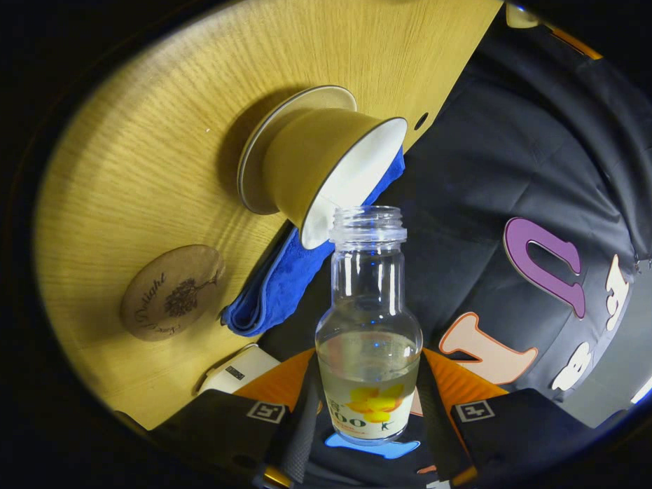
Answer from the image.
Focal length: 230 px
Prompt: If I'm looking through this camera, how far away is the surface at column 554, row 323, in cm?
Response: 32.9 cm.

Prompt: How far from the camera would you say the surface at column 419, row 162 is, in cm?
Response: 46.5 cm.

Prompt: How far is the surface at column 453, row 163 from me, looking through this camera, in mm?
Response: 425 mm.

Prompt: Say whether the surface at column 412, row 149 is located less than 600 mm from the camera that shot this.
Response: Yes.

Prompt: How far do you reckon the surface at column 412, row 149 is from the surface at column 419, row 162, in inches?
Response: 1.7 in.

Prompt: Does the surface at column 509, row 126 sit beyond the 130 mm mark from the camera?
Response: Yes.

